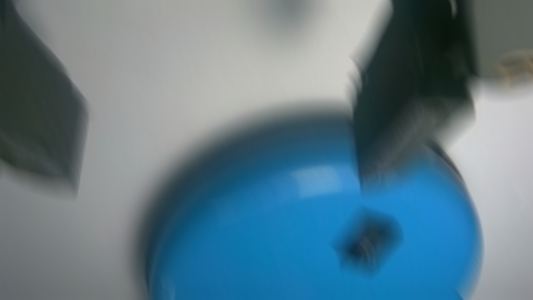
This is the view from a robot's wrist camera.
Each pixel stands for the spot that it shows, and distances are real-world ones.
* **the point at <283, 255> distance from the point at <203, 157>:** 4.5 centimetres
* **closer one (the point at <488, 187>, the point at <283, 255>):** The point at <283, 255>
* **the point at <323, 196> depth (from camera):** 13.4 centimetres
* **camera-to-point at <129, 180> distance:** 14.7 centimetres
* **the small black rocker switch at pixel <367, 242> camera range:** 14.4 centimetres
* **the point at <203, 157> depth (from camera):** 14.3 centimetres
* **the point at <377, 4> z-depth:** 12.6 centimetres
